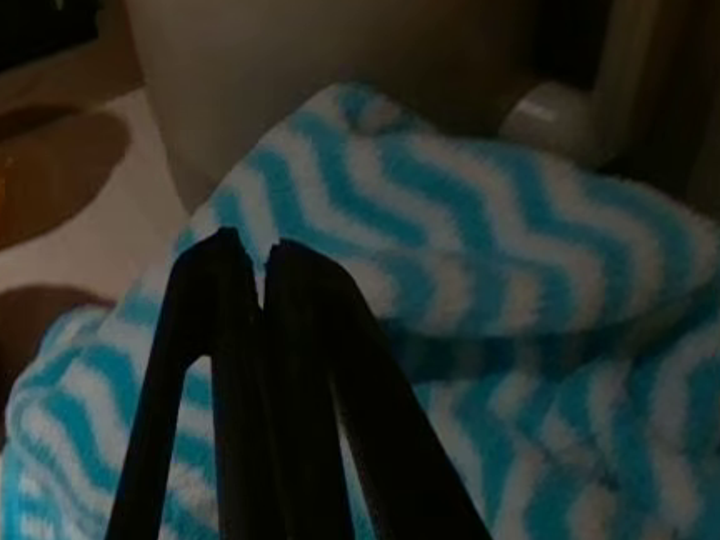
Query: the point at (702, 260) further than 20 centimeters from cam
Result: Yes.
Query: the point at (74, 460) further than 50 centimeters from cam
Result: No.
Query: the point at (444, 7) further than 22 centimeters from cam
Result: Yes.
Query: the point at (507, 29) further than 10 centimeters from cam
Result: Yes.
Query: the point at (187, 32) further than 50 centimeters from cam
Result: No.
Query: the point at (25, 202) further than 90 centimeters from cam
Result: No.
